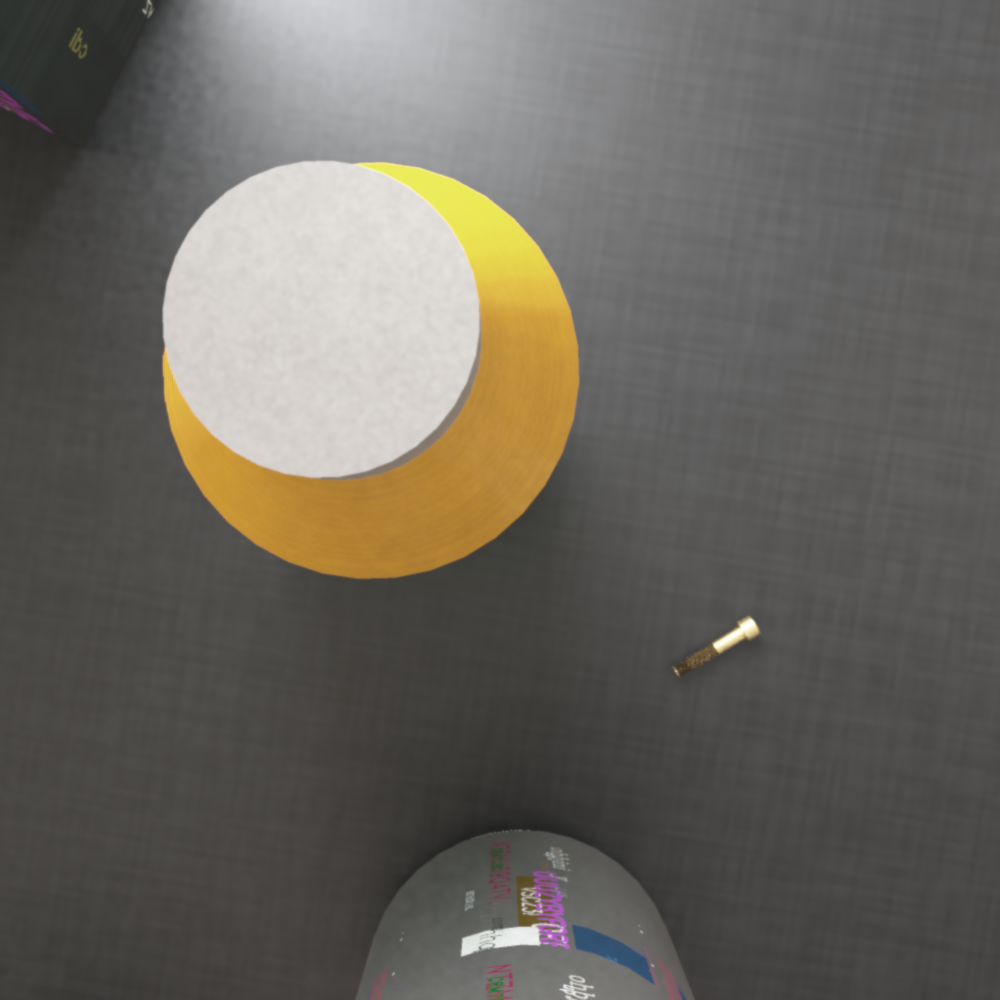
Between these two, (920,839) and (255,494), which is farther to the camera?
(920,839)

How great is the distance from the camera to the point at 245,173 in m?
0.270

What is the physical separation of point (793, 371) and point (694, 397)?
0.022 metres

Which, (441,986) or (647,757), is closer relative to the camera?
(441,986)

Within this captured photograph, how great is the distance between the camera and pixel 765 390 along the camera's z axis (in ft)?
0.885

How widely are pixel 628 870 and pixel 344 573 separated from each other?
5.31 inches

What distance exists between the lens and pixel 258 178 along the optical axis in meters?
0.119

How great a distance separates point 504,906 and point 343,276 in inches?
5.19

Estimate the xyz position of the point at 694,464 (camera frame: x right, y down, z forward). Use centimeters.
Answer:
(4.2, -0.8, 27.0)

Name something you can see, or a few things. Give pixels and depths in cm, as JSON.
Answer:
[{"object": "bolt", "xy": [720, 645], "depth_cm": 26.6}]

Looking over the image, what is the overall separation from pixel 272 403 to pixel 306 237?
16 mm

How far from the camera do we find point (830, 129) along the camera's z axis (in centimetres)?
27.0

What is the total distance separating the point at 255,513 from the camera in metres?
0.156

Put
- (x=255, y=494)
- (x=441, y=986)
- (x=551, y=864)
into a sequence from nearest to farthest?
(x=255, y=494)
(x=441, y=986)
(x=551, y=864)

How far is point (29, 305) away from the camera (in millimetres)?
270

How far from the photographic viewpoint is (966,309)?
0.270 metres

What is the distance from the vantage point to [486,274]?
145mm

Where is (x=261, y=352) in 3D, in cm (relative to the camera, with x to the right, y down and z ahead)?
(-2.3, -1.4, 11.9)
